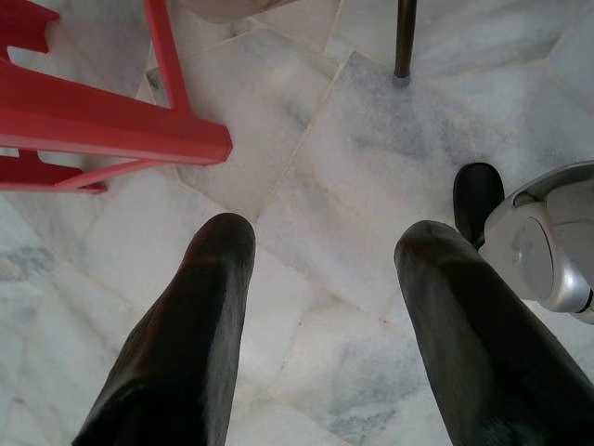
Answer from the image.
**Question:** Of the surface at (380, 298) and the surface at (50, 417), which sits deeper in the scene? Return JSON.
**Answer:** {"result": "surface at (50, 417)"}

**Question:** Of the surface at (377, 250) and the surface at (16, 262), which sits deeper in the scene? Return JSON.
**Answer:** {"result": "surface at (16, 262)"}

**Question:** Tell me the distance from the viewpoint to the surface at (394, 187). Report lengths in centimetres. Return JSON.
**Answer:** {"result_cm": 59.7}

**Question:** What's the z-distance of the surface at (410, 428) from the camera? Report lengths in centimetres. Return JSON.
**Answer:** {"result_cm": 65.8}

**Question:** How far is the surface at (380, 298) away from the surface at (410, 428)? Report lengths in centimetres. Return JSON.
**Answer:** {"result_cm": 24.6}

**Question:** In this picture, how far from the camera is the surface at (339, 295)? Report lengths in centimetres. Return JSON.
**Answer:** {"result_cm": 64.9}

